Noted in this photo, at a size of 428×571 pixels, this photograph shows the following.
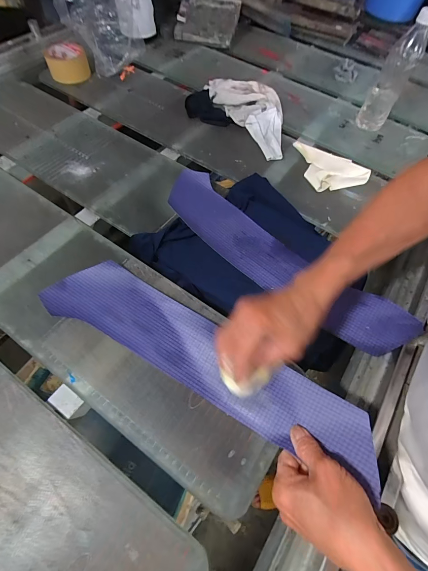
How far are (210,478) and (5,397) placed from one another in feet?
0.853

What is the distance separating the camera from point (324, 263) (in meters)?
0.312

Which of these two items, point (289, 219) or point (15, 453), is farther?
point (289, 219)

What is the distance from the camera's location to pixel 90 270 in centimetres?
41.9

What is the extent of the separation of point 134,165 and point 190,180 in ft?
0.403

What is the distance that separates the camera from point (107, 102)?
650 millimetres

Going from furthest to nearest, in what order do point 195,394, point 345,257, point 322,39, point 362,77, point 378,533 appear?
point 322,39
point 362,77
point 195,394
point 345,257
point 378,533

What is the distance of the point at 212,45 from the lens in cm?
79.9

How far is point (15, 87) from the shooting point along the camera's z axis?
0.652 meters

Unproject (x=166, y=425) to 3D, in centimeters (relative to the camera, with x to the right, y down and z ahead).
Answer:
(-5.7, 16.8, 33.8)

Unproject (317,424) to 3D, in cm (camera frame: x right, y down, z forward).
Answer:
(11.4, 15.3, 31.1)

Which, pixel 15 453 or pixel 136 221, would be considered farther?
pixel 136 221

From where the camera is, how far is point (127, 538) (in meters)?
0.285

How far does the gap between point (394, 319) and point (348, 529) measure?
26.8 cm

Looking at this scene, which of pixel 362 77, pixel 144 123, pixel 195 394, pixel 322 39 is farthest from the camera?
pixel 322 39

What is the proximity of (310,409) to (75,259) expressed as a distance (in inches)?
15.30

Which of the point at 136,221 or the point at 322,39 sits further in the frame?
the point at 322,39

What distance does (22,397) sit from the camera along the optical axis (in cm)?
34.1

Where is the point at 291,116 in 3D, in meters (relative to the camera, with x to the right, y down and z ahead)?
(0.180, -0.389, 0.652)

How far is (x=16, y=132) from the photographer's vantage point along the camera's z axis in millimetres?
580

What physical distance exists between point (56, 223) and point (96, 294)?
16.5cm

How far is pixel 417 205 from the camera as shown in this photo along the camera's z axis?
30.1 cm

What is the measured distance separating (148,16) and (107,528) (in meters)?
1.096
